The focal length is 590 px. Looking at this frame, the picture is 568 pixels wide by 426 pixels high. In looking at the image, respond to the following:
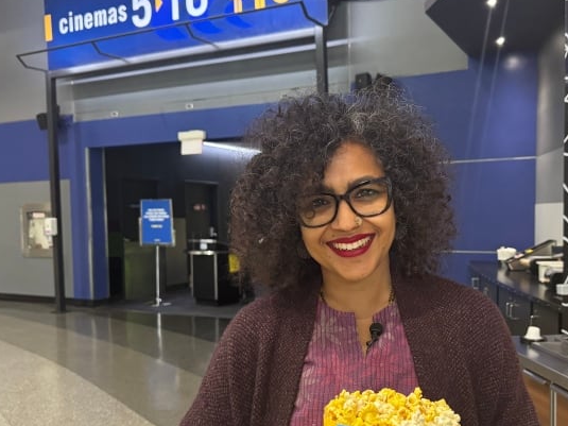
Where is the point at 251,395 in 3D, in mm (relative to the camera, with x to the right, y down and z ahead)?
(-64, 360, 1154)

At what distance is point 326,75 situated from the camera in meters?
6.98

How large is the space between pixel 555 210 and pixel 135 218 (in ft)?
25.0

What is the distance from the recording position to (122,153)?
10.7m

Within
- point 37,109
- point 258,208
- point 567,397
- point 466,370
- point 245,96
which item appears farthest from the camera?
point 37,109

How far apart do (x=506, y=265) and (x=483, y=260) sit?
107 centimetres

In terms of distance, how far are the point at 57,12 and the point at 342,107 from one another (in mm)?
8974

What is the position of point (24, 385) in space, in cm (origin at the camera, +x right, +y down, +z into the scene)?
(-227, 152, 534)

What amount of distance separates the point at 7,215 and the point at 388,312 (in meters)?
10.6

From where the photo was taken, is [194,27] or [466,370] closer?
[466,370]

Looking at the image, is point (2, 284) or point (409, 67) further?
point (2, 284)

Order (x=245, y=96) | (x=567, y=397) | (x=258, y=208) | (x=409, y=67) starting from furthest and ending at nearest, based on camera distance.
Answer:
1. (x=245, y=96)
2. (x=409, y=67)
3. (x=567, y=397)
4. (x=258, y=208)

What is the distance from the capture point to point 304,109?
4.15 feet

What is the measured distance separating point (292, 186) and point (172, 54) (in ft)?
25.5

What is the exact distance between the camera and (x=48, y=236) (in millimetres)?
10050

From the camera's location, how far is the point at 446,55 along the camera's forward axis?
672 centimetres

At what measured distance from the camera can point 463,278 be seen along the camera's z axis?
675 cm

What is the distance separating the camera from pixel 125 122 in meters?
9.28

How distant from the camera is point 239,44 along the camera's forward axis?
311 inches

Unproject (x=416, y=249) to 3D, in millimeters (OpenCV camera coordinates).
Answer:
(292, 79, 1275)

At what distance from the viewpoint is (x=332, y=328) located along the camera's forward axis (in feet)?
3.91

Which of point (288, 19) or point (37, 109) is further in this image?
point (37, 109)

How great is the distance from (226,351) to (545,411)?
58.0 inches
